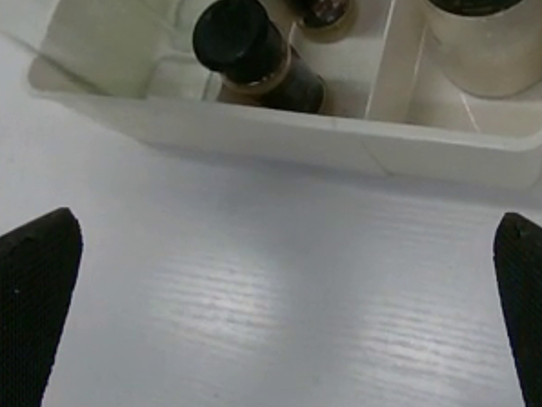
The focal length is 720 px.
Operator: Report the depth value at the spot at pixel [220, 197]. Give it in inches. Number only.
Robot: 17.6
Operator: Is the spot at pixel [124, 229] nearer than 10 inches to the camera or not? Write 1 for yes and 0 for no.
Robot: 0
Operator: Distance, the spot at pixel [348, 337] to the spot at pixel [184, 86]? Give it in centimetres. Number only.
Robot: 20.1
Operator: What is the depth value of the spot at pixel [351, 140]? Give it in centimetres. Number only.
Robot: 33.8
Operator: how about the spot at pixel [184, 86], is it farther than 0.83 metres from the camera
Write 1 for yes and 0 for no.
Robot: 0
